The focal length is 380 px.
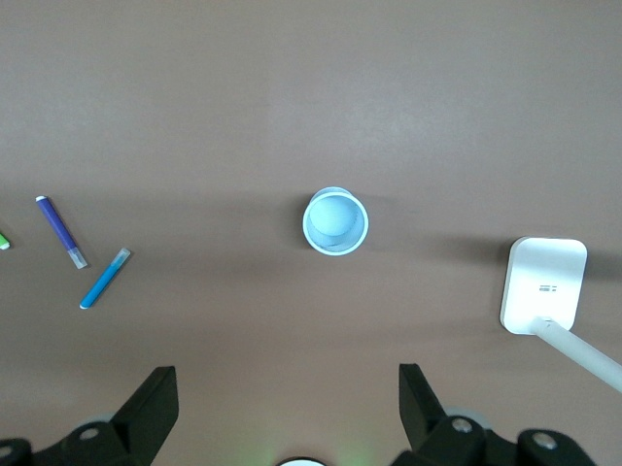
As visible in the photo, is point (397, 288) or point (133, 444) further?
point (397, 288)

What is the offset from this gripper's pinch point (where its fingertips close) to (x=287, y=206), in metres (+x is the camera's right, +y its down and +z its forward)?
(-0.031, -0.106, 0.447)

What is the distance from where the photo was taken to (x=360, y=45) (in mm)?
556

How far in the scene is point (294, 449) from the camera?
27.90 inches

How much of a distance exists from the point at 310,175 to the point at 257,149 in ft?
0.307

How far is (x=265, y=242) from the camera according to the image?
0.624 meters

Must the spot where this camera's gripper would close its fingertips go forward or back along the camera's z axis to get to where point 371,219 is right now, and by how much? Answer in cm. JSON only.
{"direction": "forward", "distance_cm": 44.9}

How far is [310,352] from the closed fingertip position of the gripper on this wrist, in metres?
0.524

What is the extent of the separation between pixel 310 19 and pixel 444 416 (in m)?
0.574

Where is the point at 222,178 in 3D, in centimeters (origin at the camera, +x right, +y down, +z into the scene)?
(-14.6, -9.0, 60.2)

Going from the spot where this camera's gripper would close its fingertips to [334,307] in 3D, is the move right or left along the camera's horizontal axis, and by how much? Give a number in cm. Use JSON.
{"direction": "right", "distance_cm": 4.8}

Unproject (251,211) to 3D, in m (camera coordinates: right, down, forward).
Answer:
(-0.101, -0.038, 0.613)

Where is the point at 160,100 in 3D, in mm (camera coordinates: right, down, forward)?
(-236, -208, 578)

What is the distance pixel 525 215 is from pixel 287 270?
0.400m

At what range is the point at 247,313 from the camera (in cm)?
65.1

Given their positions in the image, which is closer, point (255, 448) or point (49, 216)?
point (49, 216)

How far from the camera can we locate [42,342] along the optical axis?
0.670 m

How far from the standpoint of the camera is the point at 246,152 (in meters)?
0.593

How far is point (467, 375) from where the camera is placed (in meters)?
0.669

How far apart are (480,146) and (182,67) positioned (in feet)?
1.558

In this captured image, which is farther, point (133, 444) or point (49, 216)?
point (49, 216)

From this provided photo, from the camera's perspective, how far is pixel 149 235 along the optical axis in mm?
625

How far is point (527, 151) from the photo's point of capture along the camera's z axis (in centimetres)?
58.5

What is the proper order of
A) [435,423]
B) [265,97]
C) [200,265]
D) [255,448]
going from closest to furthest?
[435,423]
[265,97]
[200,265]
[255,448]

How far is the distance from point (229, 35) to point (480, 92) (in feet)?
1.269

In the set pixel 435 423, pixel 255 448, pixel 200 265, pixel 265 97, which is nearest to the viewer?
pixel 435 423

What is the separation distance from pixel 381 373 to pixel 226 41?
604 millimetres
